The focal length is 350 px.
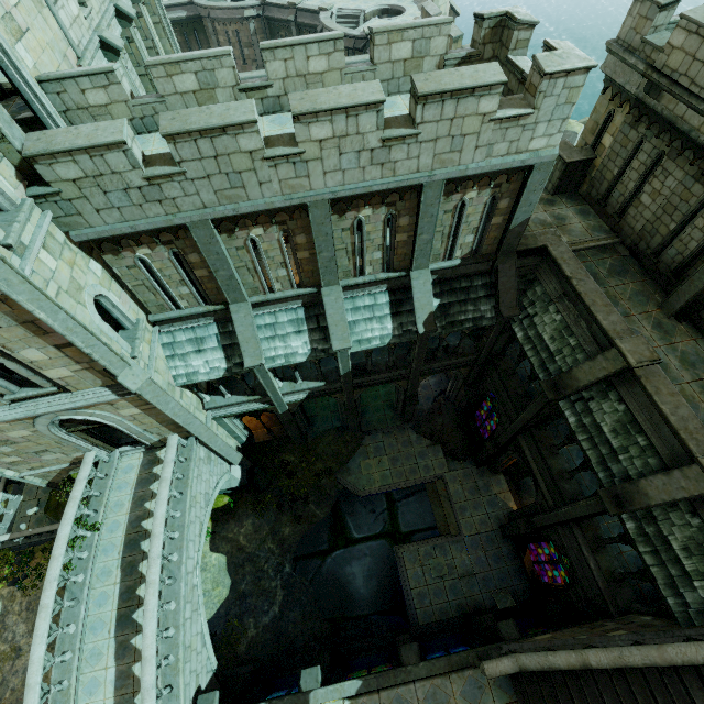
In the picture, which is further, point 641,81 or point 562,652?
point 641,81

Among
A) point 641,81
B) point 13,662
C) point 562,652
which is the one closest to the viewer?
point 562,652

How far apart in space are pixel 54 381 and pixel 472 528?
60.8ft

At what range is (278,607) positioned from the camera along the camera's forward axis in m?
16.5

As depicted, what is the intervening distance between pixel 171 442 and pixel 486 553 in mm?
15524

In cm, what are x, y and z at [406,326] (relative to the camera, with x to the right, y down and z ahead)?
(211, -100, 1361)

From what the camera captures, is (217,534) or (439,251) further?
(217,534)

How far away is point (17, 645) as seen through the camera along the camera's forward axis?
53.6ft

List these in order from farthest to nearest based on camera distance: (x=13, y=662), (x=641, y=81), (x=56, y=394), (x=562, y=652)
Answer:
(x=13, y=662) > (x=641, y=81) > (x=56, y=394) > (x=562, y=652)

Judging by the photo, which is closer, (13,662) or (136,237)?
(136,237)

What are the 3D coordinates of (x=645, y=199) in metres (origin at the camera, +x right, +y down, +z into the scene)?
(10.26, -5.33, 12.32)

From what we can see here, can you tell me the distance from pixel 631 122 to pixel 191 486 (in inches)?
807

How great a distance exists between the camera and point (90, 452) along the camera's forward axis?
43.3 ft

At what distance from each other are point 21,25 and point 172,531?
14.9m

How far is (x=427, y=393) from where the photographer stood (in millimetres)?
21766

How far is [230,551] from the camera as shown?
1797 centimetres

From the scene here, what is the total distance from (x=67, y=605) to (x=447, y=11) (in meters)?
39.8

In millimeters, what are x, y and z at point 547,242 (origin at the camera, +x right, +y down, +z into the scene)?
(7163, -4015, 12914)

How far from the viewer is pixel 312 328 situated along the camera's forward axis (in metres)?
13.2

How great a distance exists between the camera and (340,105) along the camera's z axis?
298 inches

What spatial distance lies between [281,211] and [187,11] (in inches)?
1478

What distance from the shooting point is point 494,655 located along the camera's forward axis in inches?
416

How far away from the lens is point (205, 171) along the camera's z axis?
8.21 m
